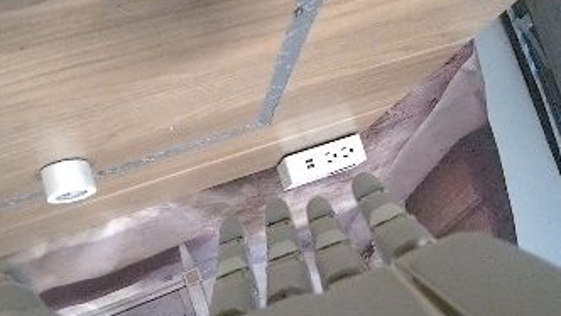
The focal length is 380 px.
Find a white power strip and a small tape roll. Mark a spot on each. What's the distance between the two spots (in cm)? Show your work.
White power strip: pixel (318, 163), depth: about 63.0 cm
Small tape roll: pixel (70, 188), depth: about 31.8 cm
Difference across the image: about 26.8 cm
Depth difference = 63.0 - 31.8 = 31.2 cm
Total distance = sqrt(difference across the image^2 + depth difference^2) = sqrt(26.8^2 + 31.2^2) = 41.1 cm
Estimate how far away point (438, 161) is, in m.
0.668
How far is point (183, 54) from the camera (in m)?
0.225
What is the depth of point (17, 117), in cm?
23.1
